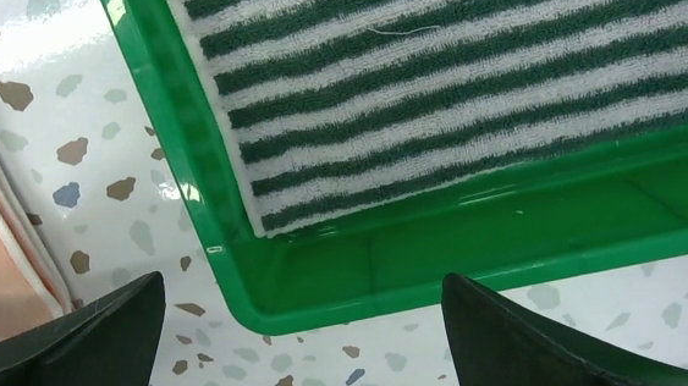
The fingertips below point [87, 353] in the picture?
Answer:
no
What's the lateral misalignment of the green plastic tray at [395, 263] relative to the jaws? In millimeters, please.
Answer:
right: 41
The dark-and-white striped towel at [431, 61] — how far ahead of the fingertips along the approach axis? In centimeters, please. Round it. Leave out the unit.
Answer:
10
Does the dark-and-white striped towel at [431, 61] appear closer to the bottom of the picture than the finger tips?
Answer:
no
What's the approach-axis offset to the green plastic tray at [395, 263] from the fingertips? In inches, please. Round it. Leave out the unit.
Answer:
2
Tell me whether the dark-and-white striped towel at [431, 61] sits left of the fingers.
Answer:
no
